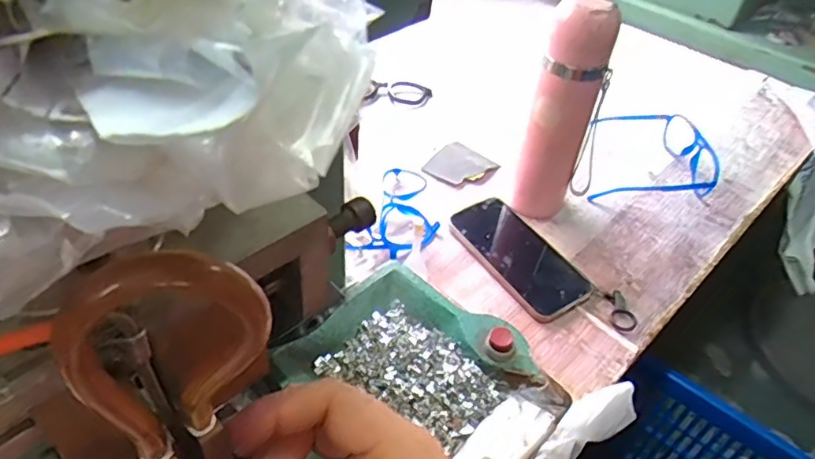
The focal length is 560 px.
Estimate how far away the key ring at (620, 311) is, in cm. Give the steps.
Opposite edges: (610, 293), (629, 332)
Actual span across the line of sight ≈ 4.3 cm
Span in the image = √((629 - 610)² + (332 - 293)²) = 43 px
Distance from the camera = focal length · actual span / span in the image = 560 · 4.3 / 43 = 56.0 cm
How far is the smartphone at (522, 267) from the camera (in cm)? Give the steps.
Opposite edges: (468, 206), (571, 309)
Actual span across the line of sight ≈ 15.6 cm
Span in the image = √((571 - 468)² + (309 - 206)²) = 146 px
Distance from the camera = focal length · actual span / span in the image = 560 · 15.6 / 146 = 59.8 cm
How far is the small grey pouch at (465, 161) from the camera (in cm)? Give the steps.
Opposite edges: (421, 169), (499, 165)
Actual span across the line of sight ≈ 9.9 cm
Span in the image = √((499 - 421)² + (169 - 165)²) = 78 px
Distance from the camera = focal length · actual span / span in the image = 560 · 9.9 / 78 = 71.1 cm
